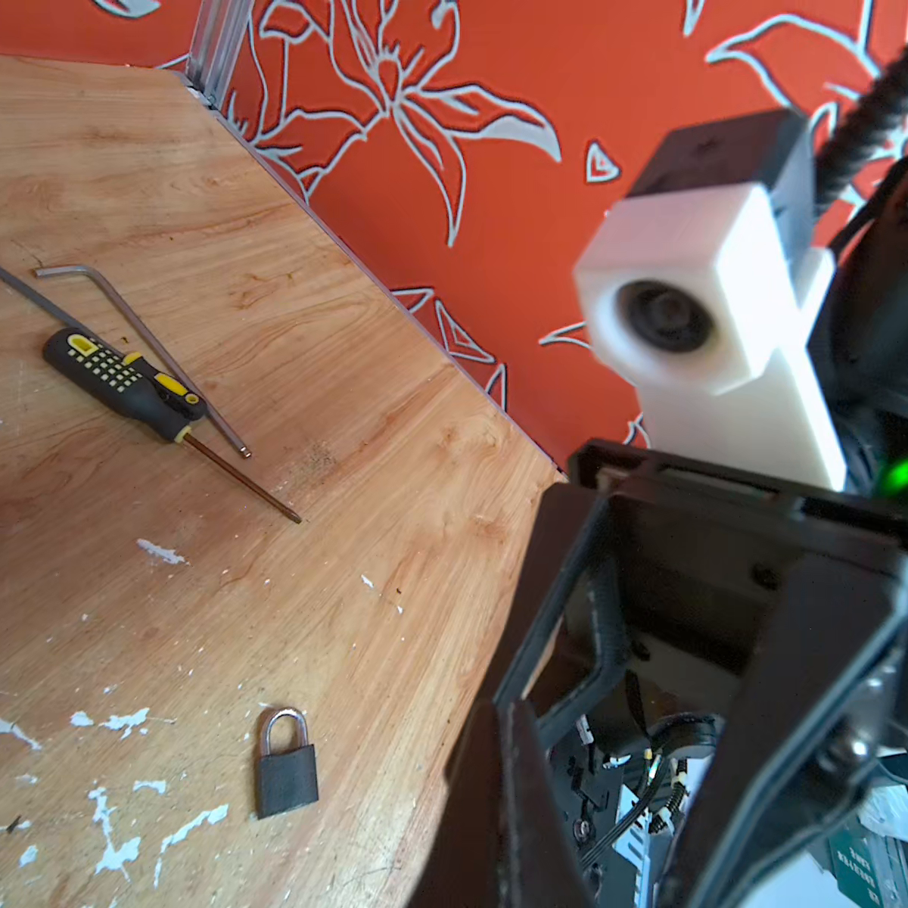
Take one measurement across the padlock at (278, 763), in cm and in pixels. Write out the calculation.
Actual size ≈ 3.1 cm
Edges: (258, 763), (315, 763)
Size in pixels = 315 - 258 = 57 px
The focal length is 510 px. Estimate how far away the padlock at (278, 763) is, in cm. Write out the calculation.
Distance from the camera = focal length · actual size / size in pixels = 510 · 3.1 / 57 = 27.7 cm
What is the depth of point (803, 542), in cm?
11.6
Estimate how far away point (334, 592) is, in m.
0.38
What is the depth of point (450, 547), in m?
0.47
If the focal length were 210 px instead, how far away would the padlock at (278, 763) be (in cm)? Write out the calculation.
Distance from the camera = focal length · actual size / size in pixels = 210 · 3.1 / 57 = 11.4 cm
